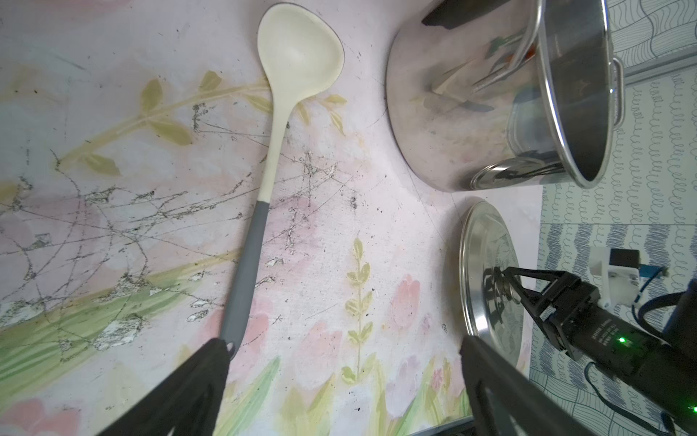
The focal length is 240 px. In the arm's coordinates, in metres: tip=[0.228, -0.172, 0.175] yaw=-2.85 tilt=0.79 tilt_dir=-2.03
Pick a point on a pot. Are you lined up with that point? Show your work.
Pot: pixel (504, 91)
Where the gripper would land if lowered straight down: (249, 285)
Offset right in the picture ≈ 0.168 m
Offset up in the picture ≈ 0.154 m
Picture right, in the arm's axes = (cos(yaw), sin(yaw)) = (cos(-2.85), sin(-2.85)) = (-0.958, -0.287)
Picture up, in the arm's axes = (-sin(yaw), cos(yaw)) = (0.287, -0.958)
Move = offset right × picture right + offset up × picture up = 0.168 × (-0.958, -0.287) + 0.154 × (0.287, -0.958) = (-0.117, -0.196) m
New position = tip + move = (0.228, -0.172) + (-0.117, -0.196) = (0.111, -0.368) m
Length of the move = √((-0.117)² + (-0.196)²) = 0.228 m
Lined up (within 0.02 m)? 0.228 ≥ 0.02, so no
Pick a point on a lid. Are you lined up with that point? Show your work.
Lid: pixel (485, 323)
Where the gripper would land if lowered straight down: (249, 285)
Offset right in the picture ≈ 0.323 m
Offset up in the picture ≈ -0.080 m
Picture right, in the arm's axes = (cos(yaw), sin(yaw)) = (cos(-2.85), sin(-2.85)) = (-0.958, -0.287)
Picture up, in the arm's axes = (-sin(yaw), cos(yaw)) = (0.287, -0.958)
Move = offset right × picture right + offset up × picture up = 0.323 × (-0.958, -0.287) + (-0.080) × (0.287, -0.958) = (-0.332, -0.016) m
New position = tip + move = (0.228, -0.172) + (-0.332, -0.016) = (-0.104, -0.188) m
Length of the move = √((-0.332)² + (-0.016)²) = 0.332 m
Lined up (within 0.02 m)? 0.332 ≥ 0.02, so no
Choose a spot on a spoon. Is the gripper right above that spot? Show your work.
Spoon: pixel (298, 44)
Where the gripper would land if lowered straight down: (249, 285)
Offset right in the picture ≈ 0.034 m
Offset up in the picture ≈ 0.211 m
Picture right, in the arm's axes = (cos(yaw), sin(yaw)) = (cos(-2.85), sin(-2.85)) = (-0.958, -0.287)
Picture up, in the arm's axes = (-sin(yaw), cos(yaw)) = (0.287, -0.958)
Move = offset right × picture right + offset up × picture up = 0.034 × (-0.958, -0.287) + 0.211 × (0.287, -0.958) = (0.028, -0.212) m
New position = tip + move = (0.228, -0.172) + (0.028, -0.212) = (0.256, -0.384) m
Length of the move = √(0.028² + (-0.212)²) = 0.214 m
Lined up (within 0.02 m)? 0.214 ≥ 0.02, so no
